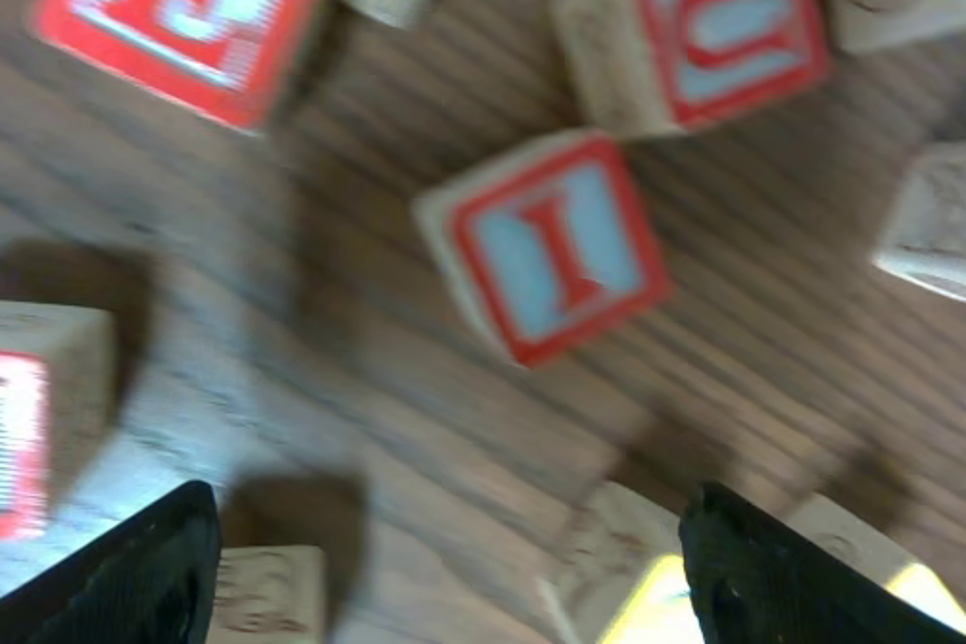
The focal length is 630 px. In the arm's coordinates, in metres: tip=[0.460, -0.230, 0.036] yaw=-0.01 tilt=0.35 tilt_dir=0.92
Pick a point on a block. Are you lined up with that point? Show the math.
Block: at (538, 231)
Going straight down, the gripper lands at: (402, 422)
Gap right in the picture ≈ 0.018 m
Gap up in the picture ≈ 0.043 m
Picture right, in the arm's axes = (cos(yaw), sin(yaw)) = (cos(-0.01), sin(-0.01)) = (1.000, -0.010)
Picture up, in the arm's axes = (-sin(yaw), cos(yaw)) = (0.010, 1.000)
Move = gap right × picture right + gap up × picture up = 0.018 × (1.000, -0.010) + 0.043 × (0.010, 1.000) = (0.018, 0.043) m
Target = tip + move = (0.460, -0.230) + (0.018, 0.043) = (0.478, -0.187) m
Length of the move = √(0.018² + 0.043²) = 0.047 m
Lined up (within 0.02 m)? 0.047 ≥ 0.02, so no
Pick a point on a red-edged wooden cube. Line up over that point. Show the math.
Red-edged wooden cube: at (193, 20)
Going straight down, the gripper lands at: (402, 422)
Gap right in the picture ≈ -0.034 m
Gap up in the picture ≈ 0.073 m
Picture right, in the arm's axes = (cos(yaw), sin(yaw)) = (cos(-0.01), sin(-0.01)) = (1.000, -0.010)
Picture up, in the arm's axes = (-sin(yaw), cos(yaw)) = (0.010, 1.000)
Move = gap right × picture right + gap up × picture up = -0.034 × (1.000, -0.010) + 0.073 × (0.010, 1.000) = (-0.033, 0.073) m
Target = tip + move = (0.460, -0.230) + (-0.033, 0.073) = (0.427, -0.157) m
Length of the move = √((-0.033)² + 0.073²) = 0.080 m
Lined up before the move (within 0.02 m)? 0.080 ≥ 0.02, so no
